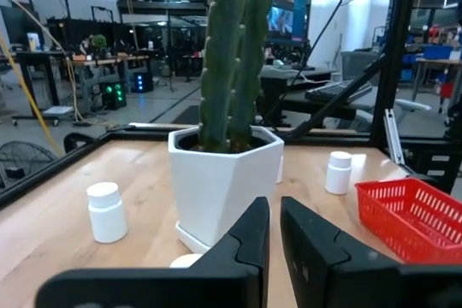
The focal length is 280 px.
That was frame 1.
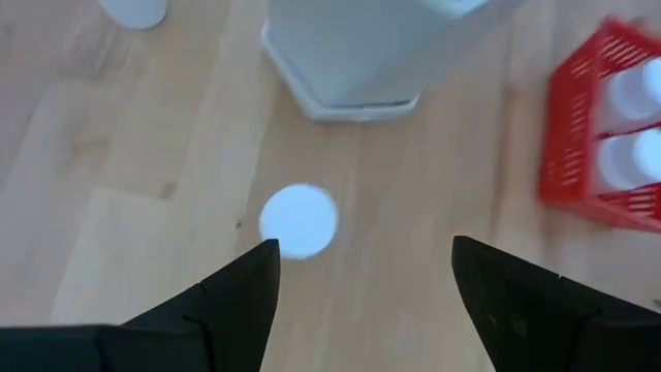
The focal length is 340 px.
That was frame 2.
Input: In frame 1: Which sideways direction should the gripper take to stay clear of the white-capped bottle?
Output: right
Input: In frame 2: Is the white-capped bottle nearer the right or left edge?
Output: right
